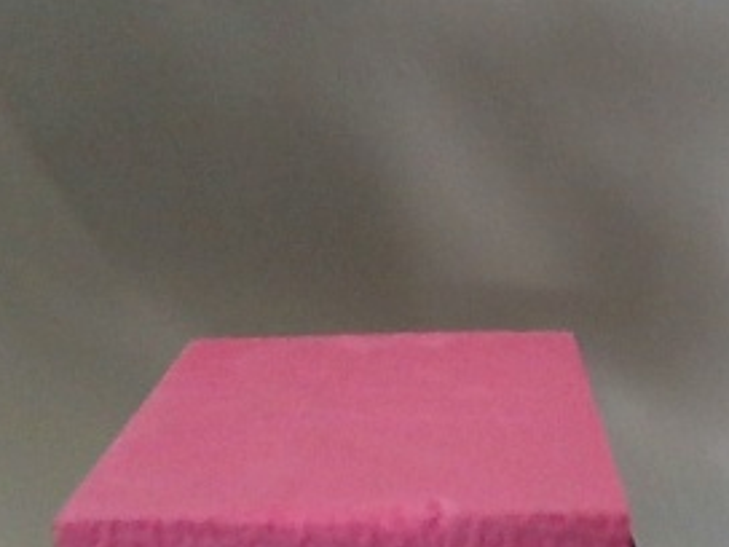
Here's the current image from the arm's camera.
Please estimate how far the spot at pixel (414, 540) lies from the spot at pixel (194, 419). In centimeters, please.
It comes to 3.8 cm.
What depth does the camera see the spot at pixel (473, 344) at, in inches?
Roughly 6.4 in.
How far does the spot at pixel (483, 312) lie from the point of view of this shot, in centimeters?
Close to 21.7 cm.
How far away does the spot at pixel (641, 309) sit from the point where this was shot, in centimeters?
Looks like 20.7 cm.
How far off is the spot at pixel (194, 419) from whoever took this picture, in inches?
Around 5.3 in.
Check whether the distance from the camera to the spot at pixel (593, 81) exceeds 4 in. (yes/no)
yes
